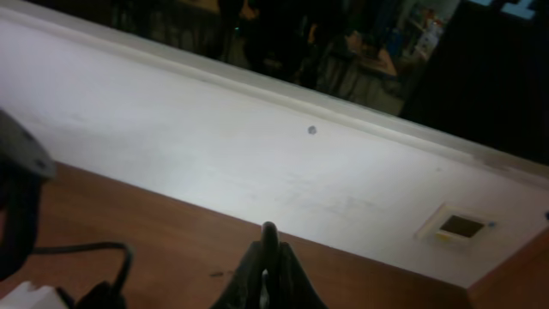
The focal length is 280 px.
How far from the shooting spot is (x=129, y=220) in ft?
2.238

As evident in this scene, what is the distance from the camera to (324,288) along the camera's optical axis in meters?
0.677

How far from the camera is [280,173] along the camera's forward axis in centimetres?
65.8

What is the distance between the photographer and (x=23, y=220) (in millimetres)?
133

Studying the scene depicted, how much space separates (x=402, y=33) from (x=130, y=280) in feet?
8.386

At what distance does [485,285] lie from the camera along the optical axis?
28.83 inches

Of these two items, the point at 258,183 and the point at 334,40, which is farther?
the point at 334,40

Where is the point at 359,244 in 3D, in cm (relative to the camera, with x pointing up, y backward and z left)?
(-24.5, -75.4, -23.8)

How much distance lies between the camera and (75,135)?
0.698 m

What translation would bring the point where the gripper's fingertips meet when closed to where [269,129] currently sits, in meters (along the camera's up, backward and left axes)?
(0.087, -0.500, 0.005)

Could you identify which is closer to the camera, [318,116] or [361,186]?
[318,116]

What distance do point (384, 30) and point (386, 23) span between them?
5.3cm

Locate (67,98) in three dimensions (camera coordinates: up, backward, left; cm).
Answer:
(12.8, -63.4, 47.1)

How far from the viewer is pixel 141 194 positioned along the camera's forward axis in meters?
0.750

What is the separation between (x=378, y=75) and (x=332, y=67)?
1.351 feet

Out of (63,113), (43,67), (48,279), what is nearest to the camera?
(48,279)

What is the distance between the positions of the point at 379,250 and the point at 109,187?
2.457ft

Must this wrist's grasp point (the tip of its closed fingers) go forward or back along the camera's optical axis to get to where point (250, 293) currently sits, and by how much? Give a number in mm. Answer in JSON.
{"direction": "back", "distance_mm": 34}

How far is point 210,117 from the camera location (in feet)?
1.974

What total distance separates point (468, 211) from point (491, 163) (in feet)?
0.414

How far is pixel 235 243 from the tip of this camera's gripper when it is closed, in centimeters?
65.2

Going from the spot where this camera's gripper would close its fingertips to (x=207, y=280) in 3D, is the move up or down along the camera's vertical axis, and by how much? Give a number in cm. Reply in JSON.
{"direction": "down", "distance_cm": 24.6}

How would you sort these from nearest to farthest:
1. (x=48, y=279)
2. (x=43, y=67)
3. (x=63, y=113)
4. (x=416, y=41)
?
1. (x=48, y=279)
2. (x=43, y=67)
3. (x=63, y=113)
4. (x=416, y=41)

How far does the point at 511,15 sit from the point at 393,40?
134.0 cm

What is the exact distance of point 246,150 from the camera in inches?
25.05

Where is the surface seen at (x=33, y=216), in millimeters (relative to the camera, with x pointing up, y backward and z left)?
(-31, -137, 119)

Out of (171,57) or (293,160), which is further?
(293,160)
